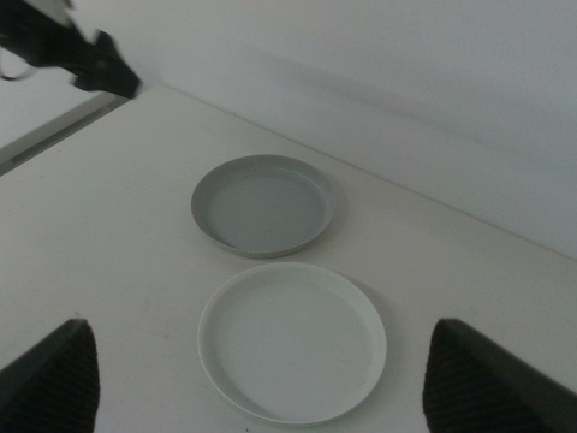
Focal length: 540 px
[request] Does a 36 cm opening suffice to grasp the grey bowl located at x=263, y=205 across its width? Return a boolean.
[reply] True
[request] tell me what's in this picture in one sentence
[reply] a grey round shallow dish and a white one sit on a pale surface, with dark gripper fingers at the bottom edges and a blurry black device at the top left.
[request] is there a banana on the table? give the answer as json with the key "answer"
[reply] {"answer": "no"}
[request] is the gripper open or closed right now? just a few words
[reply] it's open
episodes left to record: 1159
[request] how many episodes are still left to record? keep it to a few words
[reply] 1159 episodes
